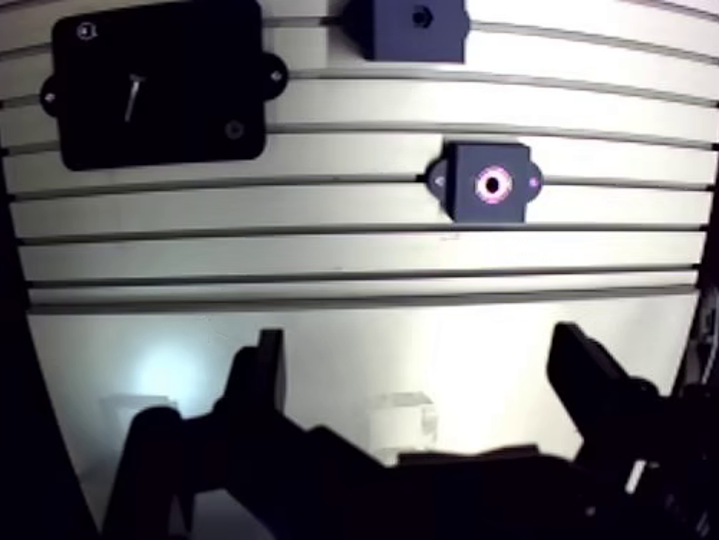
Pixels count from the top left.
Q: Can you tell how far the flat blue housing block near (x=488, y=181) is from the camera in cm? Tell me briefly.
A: The flat blue housing block near (x=488, y=181) sits 51cm from the camera.
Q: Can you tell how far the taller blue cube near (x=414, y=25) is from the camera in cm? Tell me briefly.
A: The taller blue cube near (x=414, y=25) sits 41cm from the camera.
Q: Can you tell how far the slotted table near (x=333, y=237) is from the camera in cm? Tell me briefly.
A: The slotted table near (x=333, y=237) sits 54cm from the camera.
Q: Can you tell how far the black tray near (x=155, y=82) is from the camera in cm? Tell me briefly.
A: The black tray near (x=155, y=82) sits 46cm from the camera.
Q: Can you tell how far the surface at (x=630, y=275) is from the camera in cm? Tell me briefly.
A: The surface at (x=630, y=275) sits 59cm from the camera.
